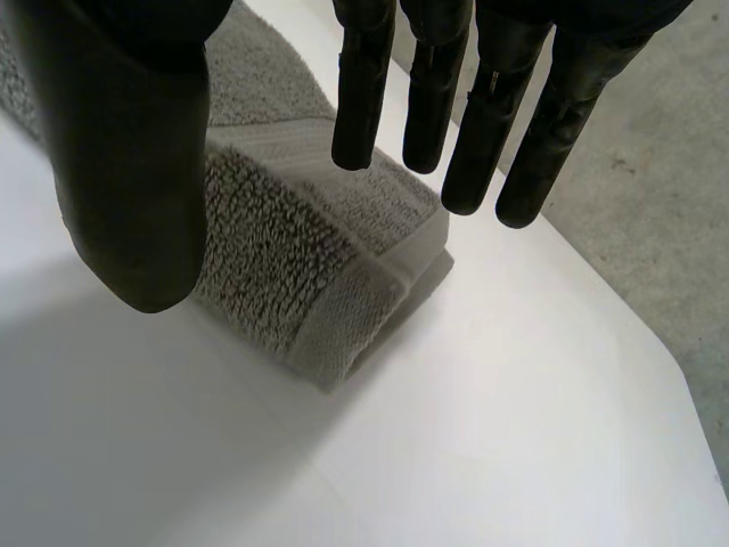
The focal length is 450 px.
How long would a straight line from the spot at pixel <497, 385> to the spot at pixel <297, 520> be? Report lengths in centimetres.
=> 13.7 cm
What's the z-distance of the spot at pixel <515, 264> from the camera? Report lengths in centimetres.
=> 37.6 cm
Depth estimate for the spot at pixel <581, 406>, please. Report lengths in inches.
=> 10.9 in
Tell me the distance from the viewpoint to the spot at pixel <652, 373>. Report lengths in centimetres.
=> 44.0 cm
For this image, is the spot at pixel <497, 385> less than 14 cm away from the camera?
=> nope
